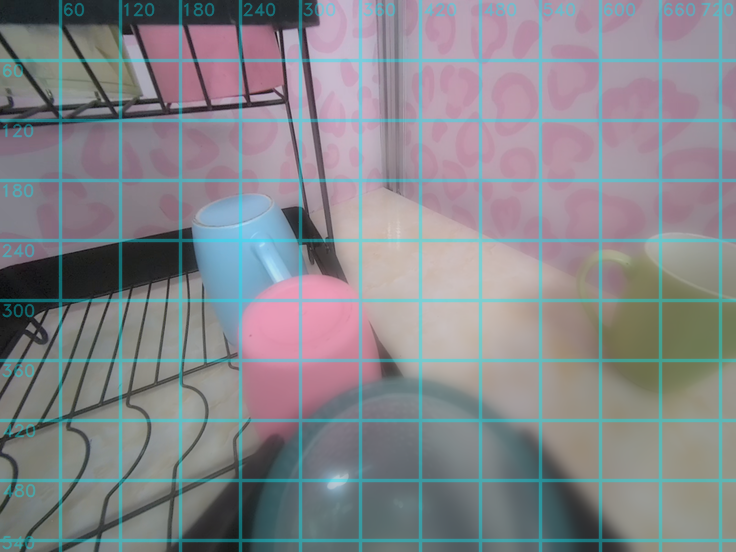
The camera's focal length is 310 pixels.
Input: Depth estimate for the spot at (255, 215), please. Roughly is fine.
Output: approximately 23 centimeters
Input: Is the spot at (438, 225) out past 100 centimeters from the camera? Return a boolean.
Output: false
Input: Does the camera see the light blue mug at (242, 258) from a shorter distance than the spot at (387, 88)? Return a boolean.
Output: true
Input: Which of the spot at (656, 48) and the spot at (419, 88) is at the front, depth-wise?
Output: the spot at (656, 48)
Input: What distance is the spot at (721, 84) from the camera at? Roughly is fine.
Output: approximately 25 centimeters
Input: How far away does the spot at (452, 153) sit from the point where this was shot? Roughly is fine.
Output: approximately 52 centimeters
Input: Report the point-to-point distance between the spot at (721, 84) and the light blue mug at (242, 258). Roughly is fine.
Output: approximately 43 centimeters
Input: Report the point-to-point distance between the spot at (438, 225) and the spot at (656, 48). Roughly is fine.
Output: approximately 29 centimeters
